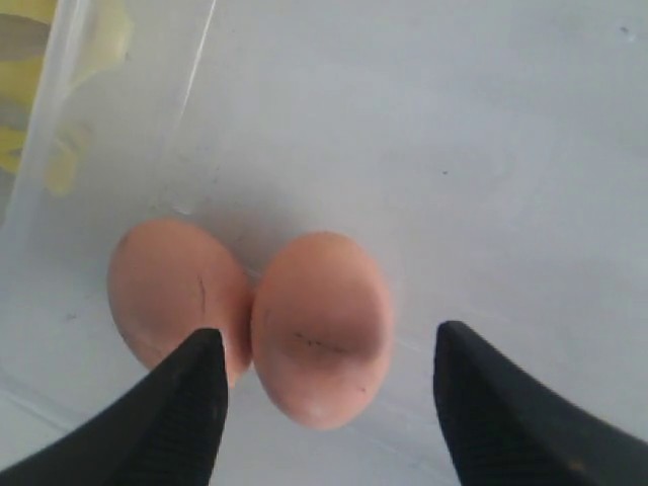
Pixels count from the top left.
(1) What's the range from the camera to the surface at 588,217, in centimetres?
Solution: Maybe 15.8 centimetres.
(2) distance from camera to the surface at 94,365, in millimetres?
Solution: That's 206 millimetres.
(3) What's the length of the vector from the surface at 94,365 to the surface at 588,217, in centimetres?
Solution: Best guess: 19.2 centimetres.
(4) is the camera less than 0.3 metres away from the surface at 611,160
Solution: yes
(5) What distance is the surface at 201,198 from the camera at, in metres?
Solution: Its depth is about 0.186 metres.
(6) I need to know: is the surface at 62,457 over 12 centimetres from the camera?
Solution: no
